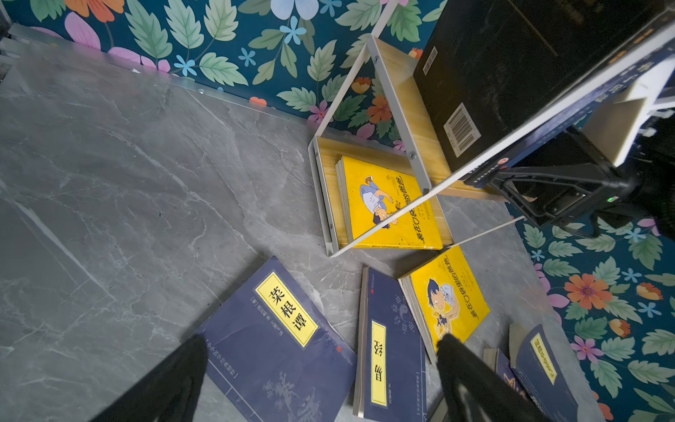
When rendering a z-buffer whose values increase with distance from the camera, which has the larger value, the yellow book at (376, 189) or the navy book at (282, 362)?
The yellow book
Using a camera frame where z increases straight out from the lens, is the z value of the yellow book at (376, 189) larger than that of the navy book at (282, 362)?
Yes
